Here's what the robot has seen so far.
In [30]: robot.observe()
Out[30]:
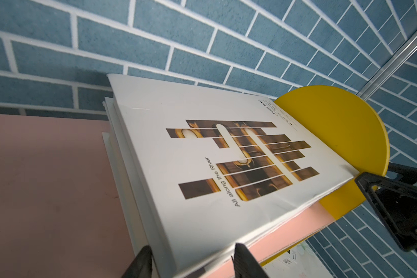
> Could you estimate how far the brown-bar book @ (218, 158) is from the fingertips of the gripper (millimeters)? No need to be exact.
Close to 68 mm.
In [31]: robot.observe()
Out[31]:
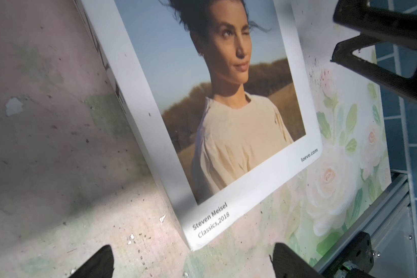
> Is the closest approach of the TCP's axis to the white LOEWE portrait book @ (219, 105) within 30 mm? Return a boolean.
false
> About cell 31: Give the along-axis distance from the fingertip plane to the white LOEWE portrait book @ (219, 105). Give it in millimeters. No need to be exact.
The white LOEWE portrait book @ (219, 105): 67 mm.
